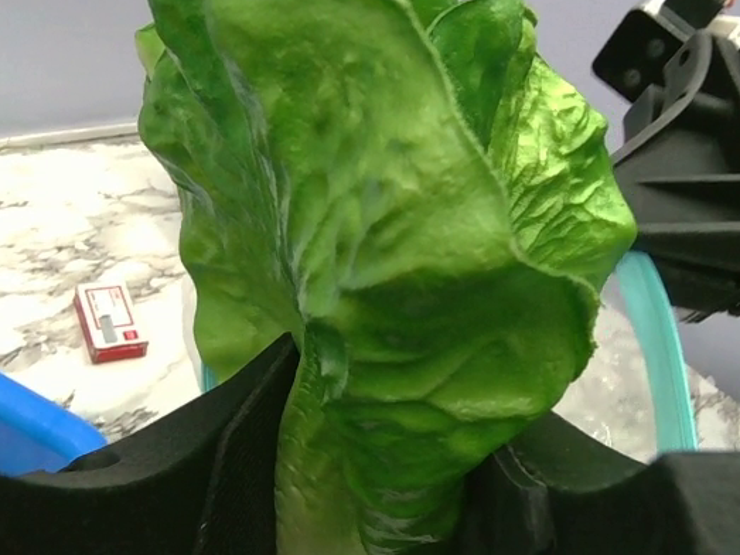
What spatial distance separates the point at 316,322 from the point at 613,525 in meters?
0.047

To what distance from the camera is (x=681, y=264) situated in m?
0.196

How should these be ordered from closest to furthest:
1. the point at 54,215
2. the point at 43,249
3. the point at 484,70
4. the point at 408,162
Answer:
the point at 408,162 < the point at 484,70 < the point at 43,249 < the point at 54,215

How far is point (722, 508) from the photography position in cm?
3.1

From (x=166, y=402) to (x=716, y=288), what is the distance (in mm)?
376

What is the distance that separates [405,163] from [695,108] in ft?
0.604

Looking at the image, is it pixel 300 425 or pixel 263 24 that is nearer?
pixel 263 24

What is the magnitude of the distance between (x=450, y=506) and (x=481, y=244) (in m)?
0.046

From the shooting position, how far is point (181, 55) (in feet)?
0.339

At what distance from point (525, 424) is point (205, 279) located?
7.5 centimetres

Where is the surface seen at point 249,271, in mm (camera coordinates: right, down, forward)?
(-23, -1, 122)

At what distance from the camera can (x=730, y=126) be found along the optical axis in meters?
0.212

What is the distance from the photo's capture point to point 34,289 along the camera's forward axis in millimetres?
491

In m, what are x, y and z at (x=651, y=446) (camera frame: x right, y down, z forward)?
(0.278, 0.167, 0.590)

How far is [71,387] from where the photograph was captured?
0.438 meters

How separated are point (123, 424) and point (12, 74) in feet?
1.253

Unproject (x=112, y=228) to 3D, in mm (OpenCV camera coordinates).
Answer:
(-236, -45, 573)

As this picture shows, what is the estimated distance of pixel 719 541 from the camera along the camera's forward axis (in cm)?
3.0

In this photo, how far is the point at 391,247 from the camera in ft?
0.238

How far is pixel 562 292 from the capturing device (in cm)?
7.2

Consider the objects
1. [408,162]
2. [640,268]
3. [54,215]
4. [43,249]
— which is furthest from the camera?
[54,215]

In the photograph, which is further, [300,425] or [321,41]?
[300,425]

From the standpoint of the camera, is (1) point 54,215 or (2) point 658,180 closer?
(2) point 658,180
